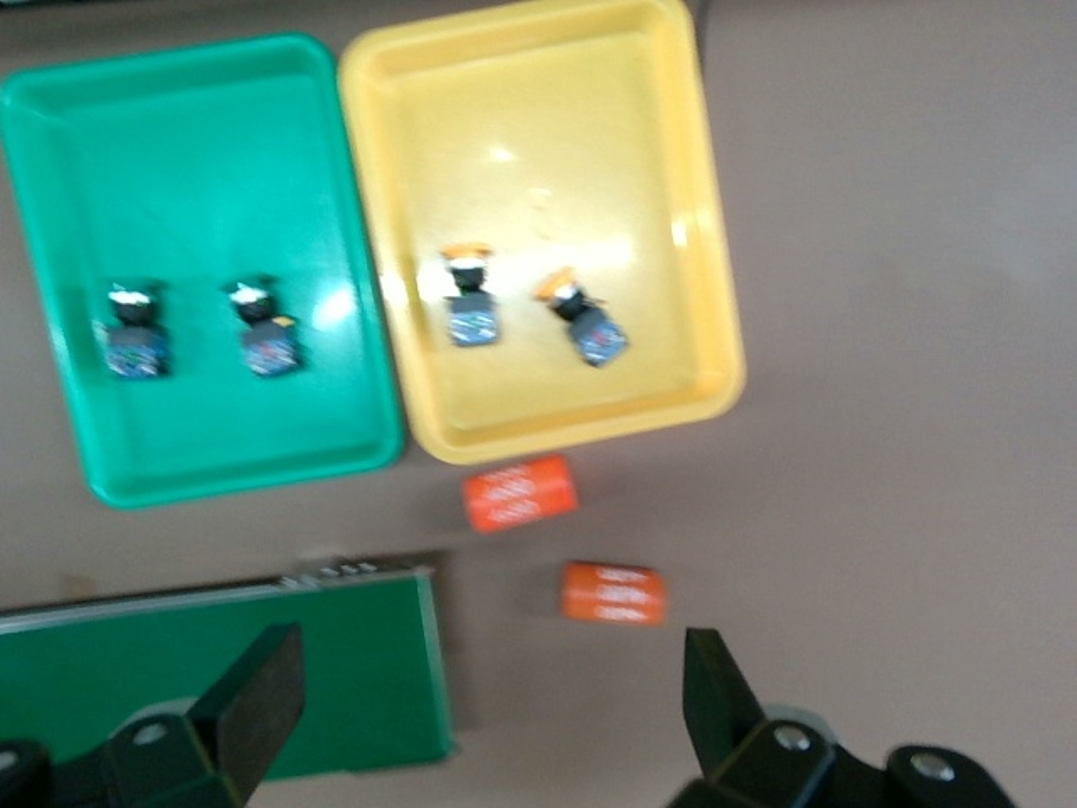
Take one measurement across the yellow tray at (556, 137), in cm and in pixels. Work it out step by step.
Physical size ≈ 27.0 cm
Edge pixels: (376, 257), (717, 192)
Size in the image = √((717 − 376)² + (257 − 192)²) = 347 px
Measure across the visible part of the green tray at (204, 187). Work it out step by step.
Physical size ≈ 33.5 cm
Edge pixels: (158, 53), (242, 490)
Size in the image = √((242 − 158)² + (490 − 53)²) = 445 px
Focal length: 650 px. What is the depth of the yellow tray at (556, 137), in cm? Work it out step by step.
Distance from the camera = focal length × physical size / size in the image = 650 × 27.0 / 347 = 50.6 cm
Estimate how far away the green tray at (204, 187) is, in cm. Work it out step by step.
Distance from the camera = focal length × physical size / size in the image = 650 × 33.5 / 445 = 48.9 cm
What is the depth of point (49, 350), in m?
0.524
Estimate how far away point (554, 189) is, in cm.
52.4
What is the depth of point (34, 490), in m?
0.536
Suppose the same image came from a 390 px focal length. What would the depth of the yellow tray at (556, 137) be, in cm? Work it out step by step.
Distance from the camera = focal length × physical size / size in the image = 390 × 27.0 / 347 = 30.3 cm
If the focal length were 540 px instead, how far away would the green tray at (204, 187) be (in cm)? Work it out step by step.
Distance from the camera = focal length × physical size / size in the image = 540 × 33.5 / 445 = 40.7 cm
